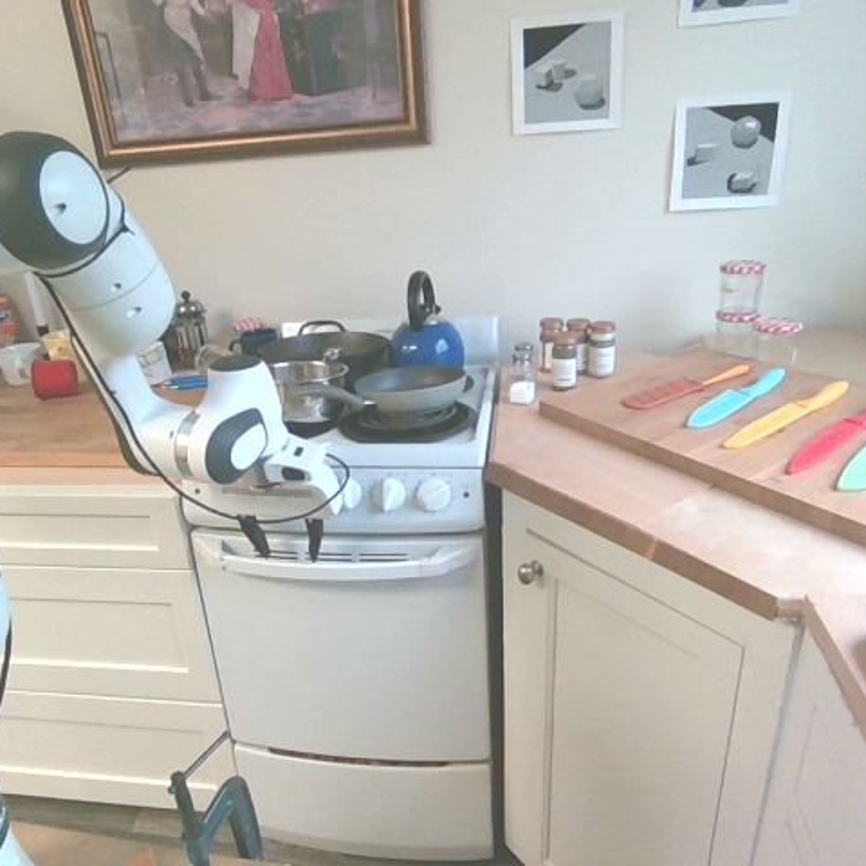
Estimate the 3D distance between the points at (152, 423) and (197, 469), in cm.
8.6
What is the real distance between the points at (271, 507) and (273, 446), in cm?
12.1
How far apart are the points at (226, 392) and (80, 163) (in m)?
0.38
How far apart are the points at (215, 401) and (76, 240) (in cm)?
35.3
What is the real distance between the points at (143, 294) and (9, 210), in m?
0.19
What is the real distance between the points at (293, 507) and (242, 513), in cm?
9.5
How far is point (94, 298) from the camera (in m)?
0.67
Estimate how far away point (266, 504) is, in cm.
103.8
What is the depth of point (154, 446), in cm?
87.4
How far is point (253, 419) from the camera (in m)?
0.88
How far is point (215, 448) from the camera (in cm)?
84.5
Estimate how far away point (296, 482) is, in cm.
98.5
